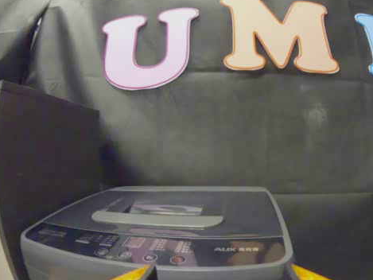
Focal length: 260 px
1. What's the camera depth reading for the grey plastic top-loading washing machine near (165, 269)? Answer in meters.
0.212
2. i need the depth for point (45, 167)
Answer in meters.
0.395
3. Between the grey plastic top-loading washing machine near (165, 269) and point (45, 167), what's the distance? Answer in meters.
0.299
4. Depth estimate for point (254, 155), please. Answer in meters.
0.668
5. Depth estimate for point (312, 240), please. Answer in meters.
0.628
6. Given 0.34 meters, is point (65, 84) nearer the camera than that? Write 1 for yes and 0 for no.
0
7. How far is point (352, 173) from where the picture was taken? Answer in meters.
0.624
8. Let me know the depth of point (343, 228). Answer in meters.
0.618
